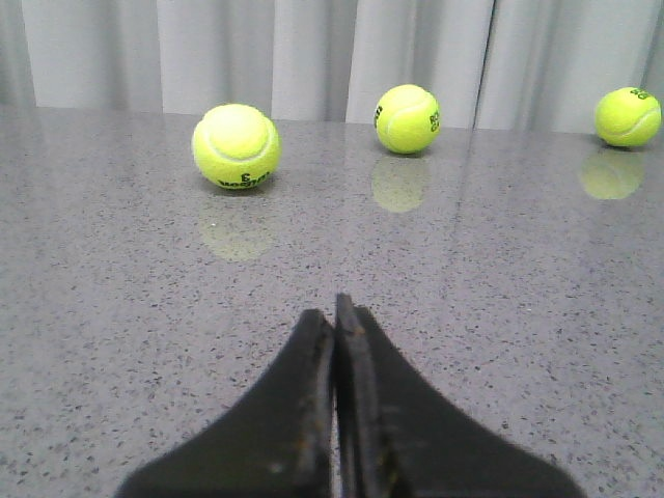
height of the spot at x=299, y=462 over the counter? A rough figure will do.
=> It's 100 mm up.
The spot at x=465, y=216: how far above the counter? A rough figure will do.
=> It's 0 mm up.
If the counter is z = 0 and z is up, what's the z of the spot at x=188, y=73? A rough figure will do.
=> It's 50 mm up.
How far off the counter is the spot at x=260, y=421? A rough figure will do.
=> It's 96 mm up.
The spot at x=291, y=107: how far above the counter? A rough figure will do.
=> It's 15 mm up.
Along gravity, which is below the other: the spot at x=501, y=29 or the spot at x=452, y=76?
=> It's the spot at x=452, y=76.
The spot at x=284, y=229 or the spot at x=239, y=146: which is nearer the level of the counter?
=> The spot at x=284, y=229 is lower.
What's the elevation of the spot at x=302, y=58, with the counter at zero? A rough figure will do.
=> It's 74 mm up.
